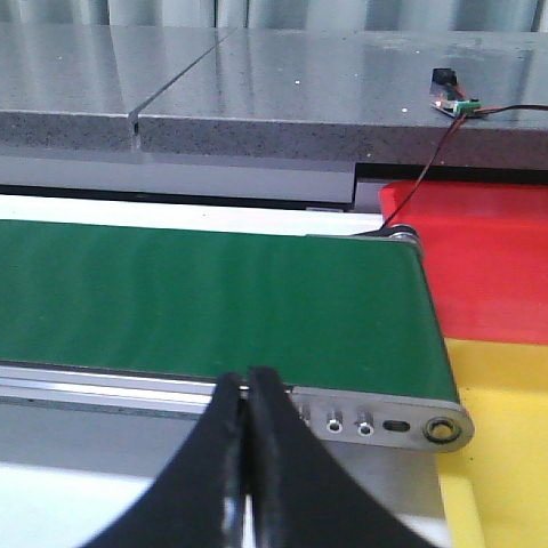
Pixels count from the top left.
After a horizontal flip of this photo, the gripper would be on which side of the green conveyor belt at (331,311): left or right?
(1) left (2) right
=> (2) right
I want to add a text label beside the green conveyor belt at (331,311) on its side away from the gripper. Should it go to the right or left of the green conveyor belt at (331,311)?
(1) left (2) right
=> (2) right
